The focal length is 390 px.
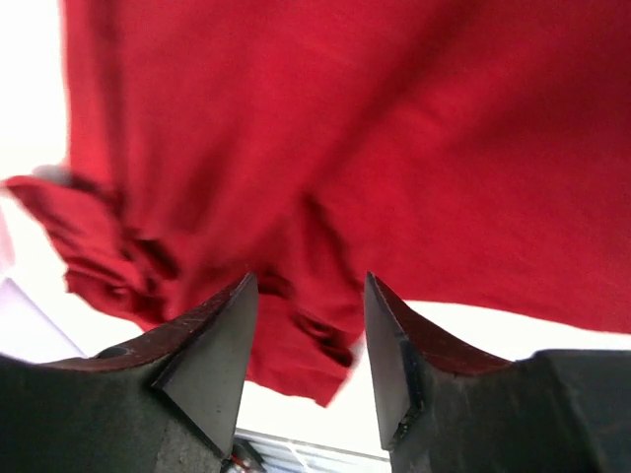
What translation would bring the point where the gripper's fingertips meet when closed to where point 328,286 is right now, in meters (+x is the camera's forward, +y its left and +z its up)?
(0.094, -0.009, -0.014)

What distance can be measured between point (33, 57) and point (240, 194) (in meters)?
0.204

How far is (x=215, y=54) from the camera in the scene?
0.203m

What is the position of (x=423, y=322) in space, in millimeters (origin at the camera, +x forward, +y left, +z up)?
(96, -25, -22)

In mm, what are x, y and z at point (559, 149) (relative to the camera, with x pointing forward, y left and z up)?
(150, -92, 33)

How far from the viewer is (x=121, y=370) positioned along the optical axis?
56mm

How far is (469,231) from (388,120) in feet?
0.216

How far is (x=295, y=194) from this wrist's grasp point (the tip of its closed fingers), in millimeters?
82

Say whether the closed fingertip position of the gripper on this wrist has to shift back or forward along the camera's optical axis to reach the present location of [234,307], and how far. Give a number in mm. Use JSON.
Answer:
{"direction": "back", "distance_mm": 37}

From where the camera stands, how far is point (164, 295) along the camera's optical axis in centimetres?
38.1

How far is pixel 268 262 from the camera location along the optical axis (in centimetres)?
27.4

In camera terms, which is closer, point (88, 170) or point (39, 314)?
point (88, 170)

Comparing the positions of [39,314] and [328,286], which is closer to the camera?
[328,286]

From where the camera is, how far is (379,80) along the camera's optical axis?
168 millimetres

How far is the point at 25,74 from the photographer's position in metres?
0.309

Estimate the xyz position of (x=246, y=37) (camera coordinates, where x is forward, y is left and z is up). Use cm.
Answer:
(18.8, 3.7, 9.6)

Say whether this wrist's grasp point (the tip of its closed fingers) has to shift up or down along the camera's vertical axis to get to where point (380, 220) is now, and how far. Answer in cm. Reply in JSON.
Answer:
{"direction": "up", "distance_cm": 2.6}

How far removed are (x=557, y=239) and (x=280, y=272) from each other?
0.561ft

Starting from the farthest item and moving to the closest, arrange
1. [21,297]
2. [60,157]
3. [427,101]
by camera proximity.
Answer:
[21,297], [60,157], [427,101]

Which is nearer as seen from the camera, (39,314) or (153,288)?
(153,288)

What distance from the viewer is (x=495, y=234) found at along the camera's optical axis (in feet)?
0.597

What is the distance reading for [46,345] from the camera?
758 mm

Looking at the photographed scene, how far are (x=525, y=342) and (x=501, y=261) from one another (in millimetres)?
60

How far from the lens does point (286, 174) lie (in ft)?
0.716

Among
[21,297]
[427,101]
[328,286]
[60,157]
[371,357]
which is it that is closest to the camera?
[371,357]

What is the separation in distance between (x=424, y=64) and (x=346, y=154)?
0.185 ft

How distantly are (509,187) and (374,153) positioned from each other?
63mm
